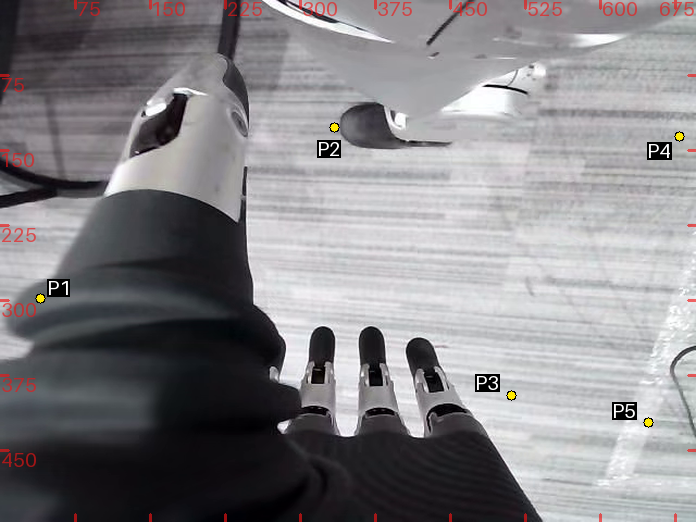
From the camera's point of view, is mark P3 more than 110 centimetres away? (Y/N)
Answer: N
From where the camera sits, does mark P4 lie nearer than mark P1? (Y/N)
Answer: N
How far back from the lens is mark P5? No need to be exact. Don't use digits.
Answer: sixty-three centimetres
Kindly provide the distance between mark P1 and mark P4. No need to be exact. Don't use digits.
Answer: seventy-one centimetres
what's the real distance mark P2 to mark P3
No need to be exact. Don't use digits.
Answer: sixty centimetres
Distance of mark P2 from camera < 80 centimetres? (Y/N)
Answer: Y
